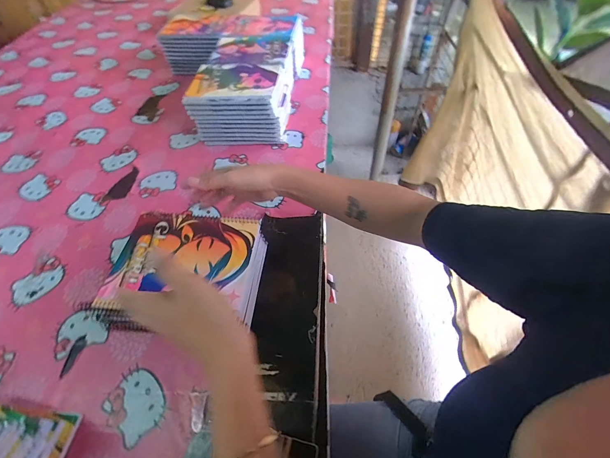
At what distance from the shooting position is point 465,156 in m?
1.323

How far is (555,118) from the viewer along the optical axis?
74.2 cm

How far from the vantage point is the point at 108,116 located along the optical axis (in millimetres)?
847

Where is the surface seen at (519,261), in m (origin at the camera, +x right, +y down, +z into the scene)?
(0.203, 0.030, 0.287)

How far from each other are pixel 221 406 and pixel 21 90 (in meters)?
1.245

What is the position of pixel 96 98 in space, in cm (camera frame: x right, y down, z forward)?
(-63.8, -40.0, 92.5)

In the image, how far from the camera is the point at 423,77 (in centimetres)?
177.8

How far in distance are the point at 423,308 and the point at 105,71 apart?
5.159 feet

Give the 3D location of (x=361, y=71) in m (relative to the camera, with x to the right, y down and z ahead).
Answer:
(0.341, -0.953, 1.802)

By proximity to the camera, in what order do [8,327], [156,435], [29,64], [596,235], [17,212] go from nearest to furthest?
[596,235]
[156,435]
[8,327]
[17,212]
[29,64]

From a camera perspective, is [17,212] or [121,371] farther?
[17,212]

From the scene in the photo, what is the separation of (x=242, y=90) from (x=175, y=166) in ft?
0.761

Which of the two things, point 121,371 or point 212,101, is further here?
point 212,101

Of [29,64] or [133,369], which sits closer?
[133,369]

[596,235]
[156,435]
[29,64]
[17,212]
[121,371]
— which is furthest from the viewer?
[29,64]

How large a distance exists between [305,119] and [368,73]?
127.9 centimetres

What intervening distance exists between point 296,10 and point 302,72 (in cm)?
60.3

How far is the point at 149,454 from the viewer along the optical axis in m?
0.385

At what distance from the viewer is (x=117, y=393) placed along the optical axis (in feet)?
1.396

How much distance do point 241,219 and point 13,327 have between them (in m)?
0.403

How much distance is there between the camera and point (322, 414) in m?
0.416

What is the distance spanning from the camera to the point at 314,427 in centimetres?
39.6

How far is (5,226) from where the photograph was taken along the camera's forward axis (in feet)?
2.035
